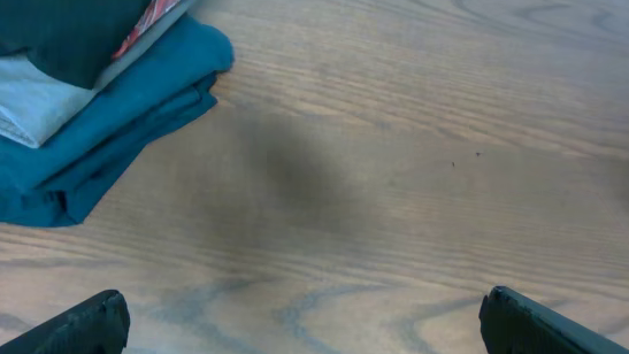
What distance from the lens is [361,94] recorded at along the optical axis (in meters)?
0.455

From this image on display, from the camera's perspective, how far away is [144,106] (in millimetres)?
342

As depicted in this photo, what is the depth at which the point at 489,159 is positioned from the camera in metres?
0.448

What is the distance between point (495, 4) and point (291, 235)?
0.479m

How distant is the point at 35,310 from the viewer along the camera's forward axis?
30.3 cm

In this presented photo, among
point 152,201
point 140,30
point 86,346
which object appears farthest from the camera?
point 152,201

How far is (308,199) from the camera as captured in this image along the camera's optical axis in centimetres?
38.8

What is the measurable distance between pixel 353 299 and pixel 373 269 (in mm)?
36

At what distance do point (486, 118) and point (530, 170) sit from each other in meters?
0.081

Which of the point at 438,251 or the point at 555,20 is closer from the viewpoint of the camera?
the point at 438,251

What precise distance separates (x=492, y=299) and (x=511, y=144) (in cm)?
42.5

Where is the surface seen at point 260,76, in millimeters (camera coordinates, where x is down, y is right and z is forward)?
(-119, -64, 440)

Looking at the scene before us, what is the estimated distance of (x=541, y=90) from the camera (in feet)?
1.673

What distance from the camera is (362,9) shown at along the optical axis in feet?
1.687

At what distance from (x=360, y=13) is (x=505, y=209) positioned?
314 millimetres

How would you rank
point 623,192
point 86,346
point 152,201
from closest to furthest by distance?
point 86,346 → point 152,201 → point 623,192

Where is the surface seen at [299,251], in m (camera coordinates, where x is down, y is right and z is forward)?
(0.072, -0.015, 0.364)

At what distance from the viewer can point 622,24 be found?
0.599 m

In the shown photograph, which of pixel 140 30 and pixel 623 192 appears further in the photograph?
pixel 623 192

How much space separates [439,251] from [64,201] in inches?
14.40

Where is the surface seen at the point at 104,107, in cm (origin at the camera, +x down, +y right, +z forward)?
(-6.1, -18.3, 31.9)

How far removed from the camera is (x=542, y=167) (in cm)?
45.7
